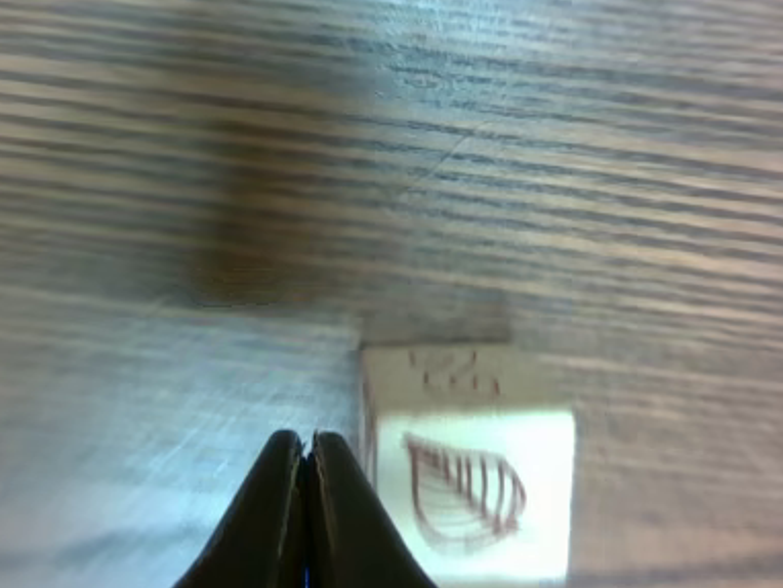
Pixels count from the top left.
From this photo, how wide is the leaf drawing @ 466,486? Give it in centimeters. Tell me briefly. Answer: The physical width of the leaf drawing @ 466,486 comes out to 1.7 cm.
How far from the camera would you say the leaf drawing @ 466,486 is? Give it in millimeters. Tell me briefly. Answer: The z-distance from the camera to the leaf drawing @ 466,486 is 100 mm.
